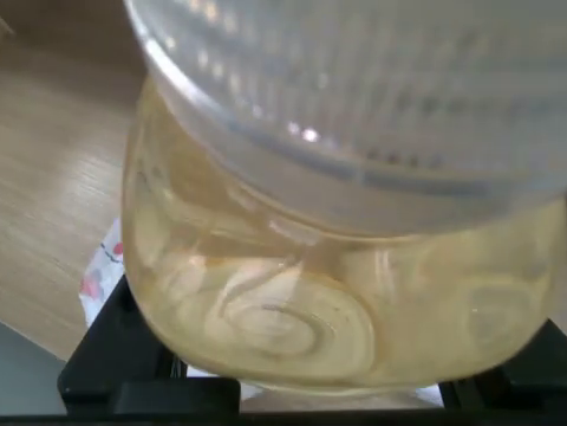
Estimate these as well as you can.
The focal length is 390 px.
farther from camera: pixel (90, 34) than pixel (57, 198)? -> yes
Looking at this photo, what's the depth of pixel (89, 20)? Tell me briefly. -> I'd say 541 mm.
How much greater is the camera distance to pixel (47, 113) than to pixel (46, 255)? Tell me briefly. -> Around 81 mm, I think.
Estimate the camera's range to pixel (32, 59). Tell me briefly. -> That's 519 mm.
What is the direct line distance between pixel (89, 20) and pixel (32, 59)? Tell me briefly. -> I get 97 mm.
